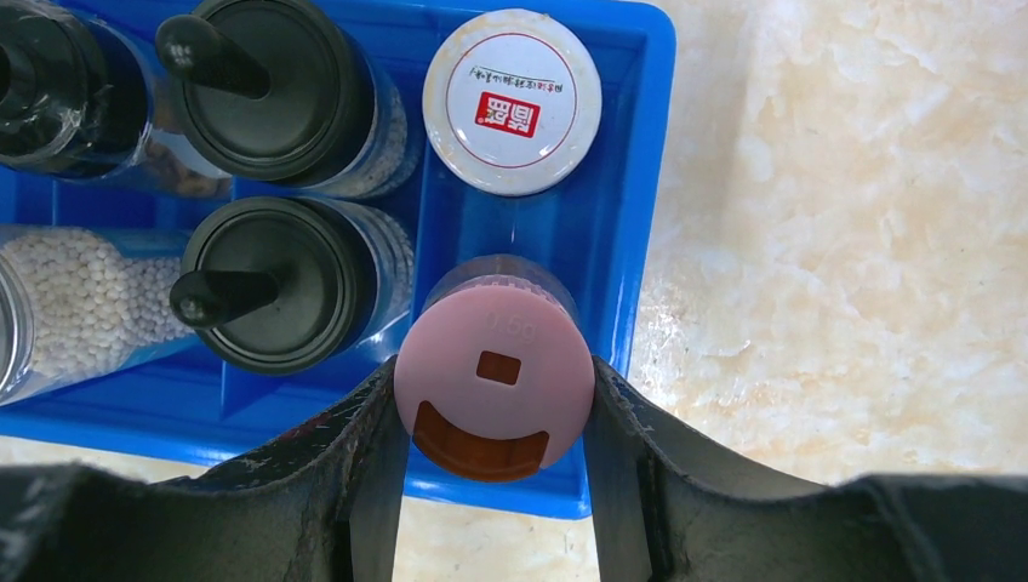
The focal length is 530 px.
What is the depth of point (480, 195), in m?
0.280
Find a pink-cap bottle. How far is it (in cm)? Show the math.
Location: (493, 376)
Endpoints: (414, 325), (587, 418)
Apparent size = √((587 − 414)² + (418 − 325)²) = 196 px
True size ≈ 4.4 cm
Distance from the camera = focal length × true size ÷ apparent size = 530 × 4.4 ÷ 196 = 11.9 cm
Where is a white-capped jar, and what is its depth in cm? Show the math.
Location: (91, 324)
Endpoints: (98, 230), (98, 376)
Apparent size = 376 − 230 = 146 px
True size ≈ 5.4 cm
Distance from the camera = focal length × true size ÷ apparent size = 530 × 5.4 ÷ 146 = 19.6 cm
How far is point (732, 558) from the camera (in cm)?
5.4
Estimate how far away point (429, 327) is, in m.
0.117
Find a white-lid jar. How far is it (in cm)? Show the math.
Location: (512, 102)
Endpoints: (437, 52), (586, 151)
Apparent size = √((586 − 437)² + (151 − 52)²) = 179 px
True size ≈ 6.1 cm
Distance from the camera = focal length × true size ÷ apparent size = 530 × 6.1 ÷ 179 = 18.1 cm
